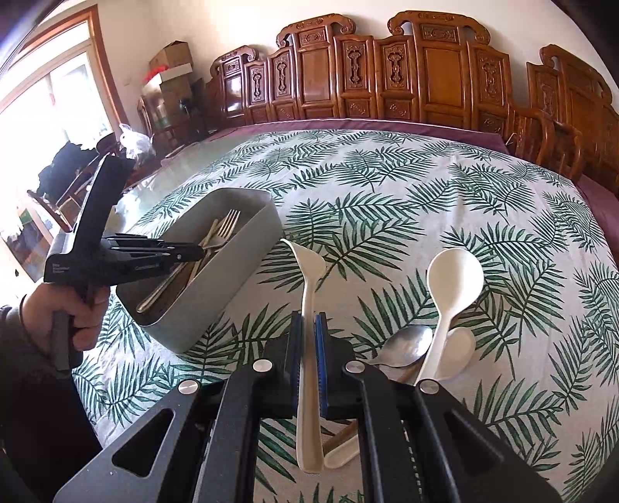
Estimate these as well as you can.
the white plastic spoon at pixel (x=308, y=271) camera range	16.7 cm
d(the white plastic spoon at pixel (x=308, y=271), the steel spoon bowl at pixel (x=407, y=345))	9.9 cm
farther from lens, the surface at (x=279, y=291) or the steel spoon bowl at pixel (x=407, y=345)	The surface at (x=279, y=291)
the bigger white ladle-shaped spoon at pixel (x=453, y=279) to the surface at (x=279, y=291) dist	16.9 cm
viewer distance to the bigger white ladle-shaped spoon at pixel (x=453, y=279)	18.8 cm
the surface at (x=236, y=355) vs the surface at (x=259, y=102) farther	The surface at (x=259, y=102)
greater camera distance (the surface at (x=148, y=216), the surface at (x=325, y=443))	The surface at (x=148, y=216)
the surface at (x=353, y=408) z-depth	6.3 cm
